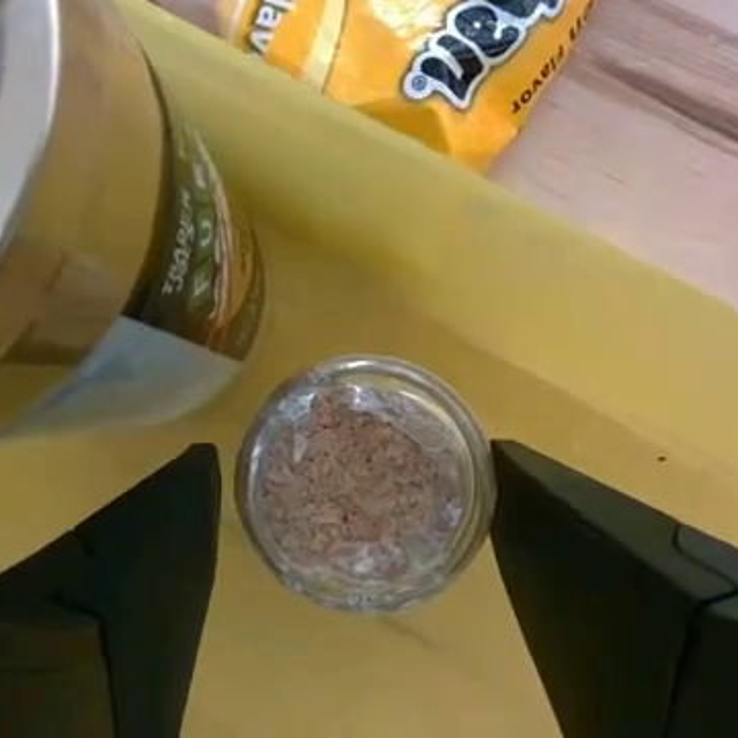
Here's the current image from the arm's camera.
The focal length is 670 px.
The gap between the jaw tips and the yellow tray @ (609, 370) is about 7.3 centimeters.
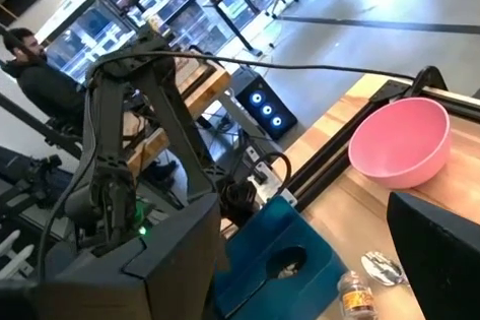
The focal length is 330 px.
The gap between the jaw tips and the silver utensil is about 34.9 centimeters.
